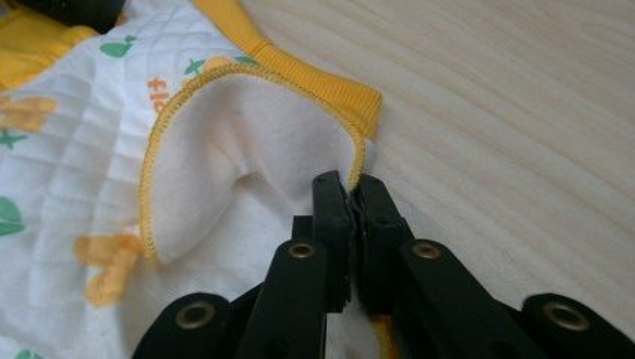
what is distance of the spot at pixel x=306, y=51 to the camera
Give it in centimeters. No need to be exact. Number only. 15
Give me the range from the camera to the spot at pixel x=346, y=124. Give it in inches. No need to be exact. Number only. 4
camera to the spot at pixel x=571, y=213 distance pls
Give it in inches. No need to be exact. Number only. 5
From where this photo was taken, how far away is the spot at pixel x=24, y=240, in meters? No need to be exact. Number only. 0.08
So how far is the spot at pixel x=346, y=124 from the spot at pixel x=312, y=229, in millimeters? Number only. 33
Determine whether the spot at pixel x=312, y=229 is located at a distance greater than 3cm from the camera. Yes
